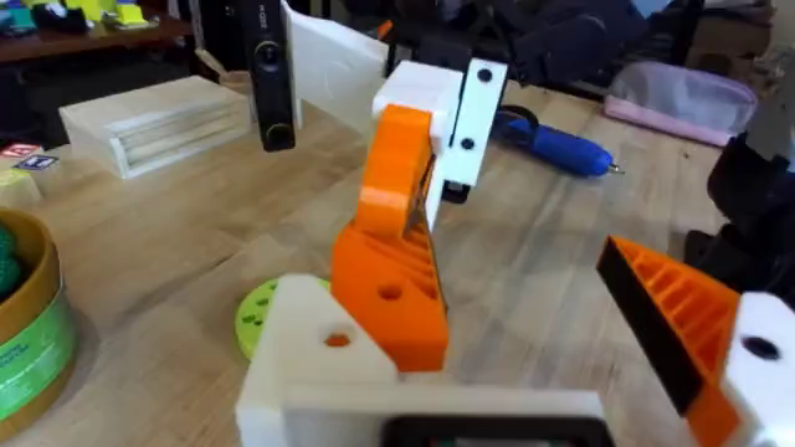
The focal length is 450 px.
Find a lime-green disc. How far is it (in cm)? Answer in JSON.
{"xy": [255, 304], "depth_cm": 36.4}
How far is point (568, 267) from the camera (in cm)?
46.6
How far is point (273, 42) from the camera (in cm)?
31.6
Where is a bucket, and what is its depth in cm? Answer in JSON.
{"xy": [37, 324], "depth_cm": 27.1}
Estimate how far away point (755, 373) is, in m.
0.103
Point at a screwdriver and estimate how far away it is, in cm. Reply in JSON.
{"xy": [564, 149], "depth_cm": 62.3}
